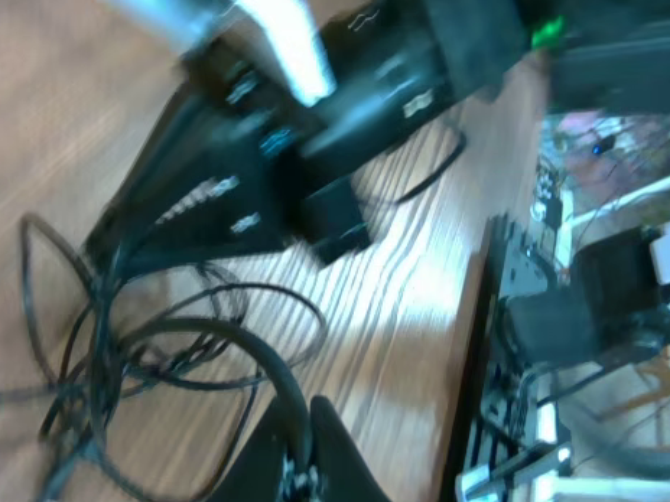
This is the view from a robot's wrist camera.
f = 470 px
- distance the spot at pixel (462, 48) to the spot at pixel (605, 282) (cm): 24.7
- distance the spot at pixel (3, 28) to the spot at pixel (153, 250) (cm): 22.6
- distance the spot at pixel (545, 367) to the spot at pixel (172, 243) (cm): 35.4
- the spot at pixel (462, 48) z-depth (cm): 17.7
